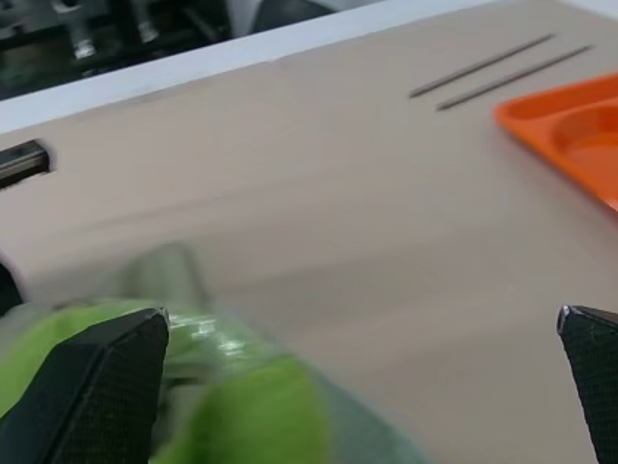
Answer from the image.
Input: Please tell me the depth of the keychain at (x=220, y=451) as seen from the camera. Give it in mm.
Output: 95 millimeters
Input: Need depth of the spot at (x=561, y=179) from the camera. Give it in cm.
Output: 42 centimeters
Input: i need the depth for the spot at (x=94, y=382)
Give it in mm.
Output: 69 millimeters
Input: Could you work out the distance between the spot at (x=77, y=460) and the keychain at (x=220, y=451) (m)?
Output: 0.04 meters
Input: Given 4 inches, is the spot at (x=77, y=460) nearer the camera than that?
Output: Yes
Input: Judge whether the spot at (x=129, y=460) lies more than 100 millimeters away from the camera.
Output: No
